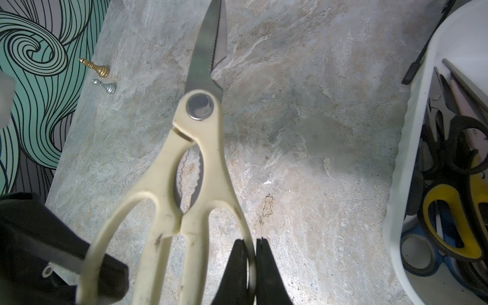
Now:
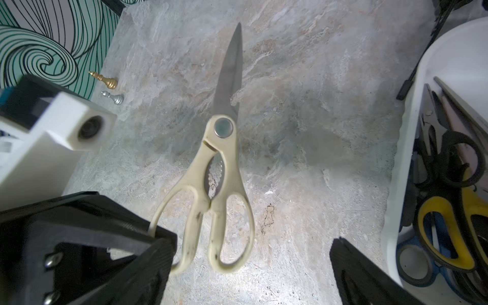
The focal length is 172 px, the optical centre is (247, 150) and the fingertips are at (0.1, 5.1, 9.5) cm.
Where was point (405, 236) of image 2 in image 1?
[408, 225]
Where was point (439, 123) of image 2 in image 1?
[447, 108]
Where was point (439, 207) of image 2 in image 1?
[444, 195]
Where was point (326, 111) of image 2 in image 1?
[327, 97]
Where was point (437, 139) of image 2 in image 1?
[444, 124]
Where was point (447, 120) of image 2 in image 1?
[456, 104]
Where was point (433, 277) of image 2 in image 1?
[436, 267]
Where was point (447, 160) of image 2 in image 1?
[454, 147]
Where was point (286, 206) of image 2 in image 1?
[285, 196]
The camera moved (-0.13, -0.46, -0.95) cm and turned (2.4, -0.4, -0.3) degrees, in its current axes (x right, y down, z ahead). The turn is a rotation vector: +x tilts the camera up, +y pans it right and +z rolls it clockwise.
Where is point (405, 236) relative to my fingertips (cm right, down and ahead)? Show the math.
In image 1: (408, 225)
Lens distortion: small
Without the rotation = (408, 225) rotated by (-2.4, 0.4, 0.3) degrees = (413, 235)
Parallax in x = 413 − 405 = 8 px, too small to triangulate
Depth ≈ 17.5 cm
Right of the camera ≈ 16.1 cm
Down from the camera ≈ 8.3 cm
Offset = (right, down, depth) − fingertips = (16.1, 8.3, 17.5) − (0.1, 5.1, 9.5) = (16.0, 3.2, 8.0) cm
Would the fingertips close on that exact spot? no
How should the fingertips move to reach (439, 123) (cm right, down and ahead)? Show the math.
In image 1: (447, 108)
Lens distortion: small
Without the rotation = (447, 108) rotated by (-2.4, 0.4, 0.3) degrees = (448, 116)
Parallax in x = 448 − 439 = 9 px, too small to triangulate
Depth ≈ 17.5 cm
Right of the camera ≈ 19.6 cm
Down from the camera ≈ -2.5 cm
Offset = (right, down, depth) − fingertips = (19.6, -2.5, 17.5) − (0.1, 5.1, 9.5) = (19.5, -7.6, 8.0) cm
Would the fingertips close on that exact spot? no
